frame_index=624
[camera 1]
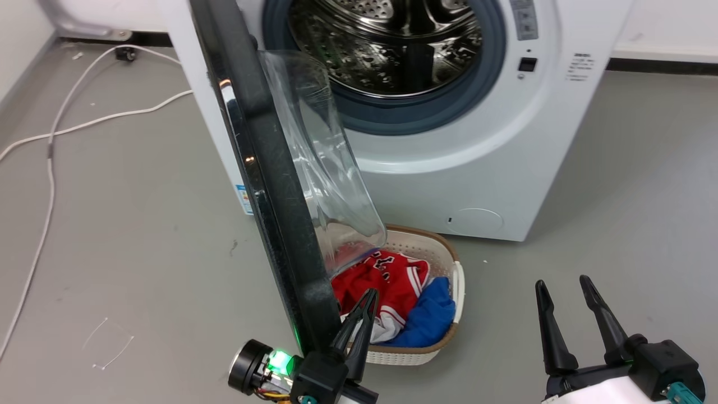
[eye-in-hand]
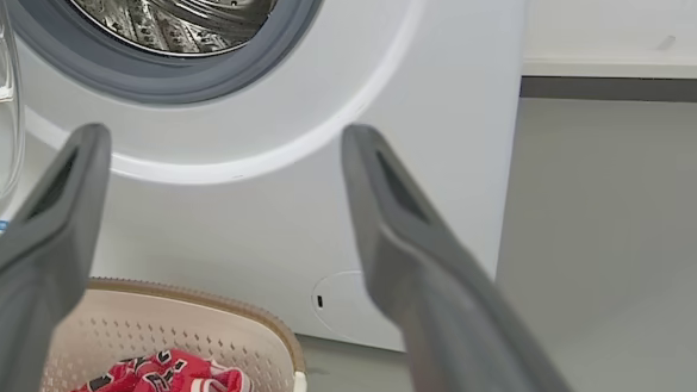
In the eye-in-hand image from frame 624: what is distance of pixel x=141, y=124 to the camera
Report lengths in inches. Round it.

22 in

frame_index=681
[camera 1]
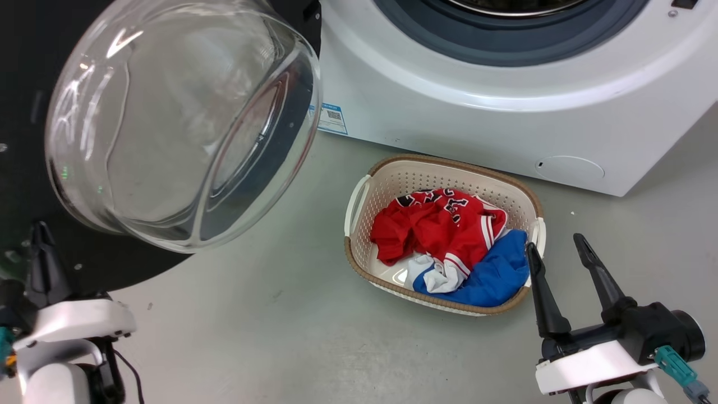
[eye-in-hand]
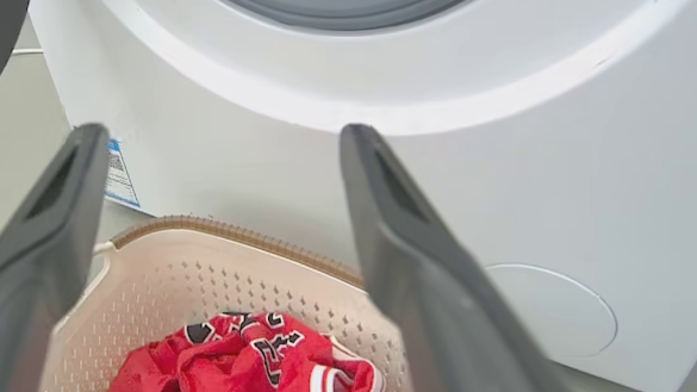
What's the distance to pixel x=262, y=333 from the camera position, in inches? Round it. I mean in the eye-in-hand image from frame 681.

21 in

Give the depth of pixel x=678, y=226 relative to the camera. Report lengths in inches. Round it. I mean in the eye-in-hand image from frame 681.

17 in

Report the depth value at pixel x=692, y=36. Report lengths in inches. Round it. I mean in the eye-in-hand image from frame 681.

13 in

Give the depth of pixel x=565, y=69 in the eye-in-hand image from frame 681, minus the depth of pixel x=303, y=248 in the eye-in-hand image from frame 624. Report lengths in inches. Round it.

-8 in

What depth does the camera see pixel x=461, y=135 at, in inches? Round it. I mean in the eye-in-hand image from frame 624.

19 in

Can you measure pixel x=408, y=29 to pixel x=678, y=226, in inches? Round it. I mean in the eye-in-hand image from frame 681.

8 in

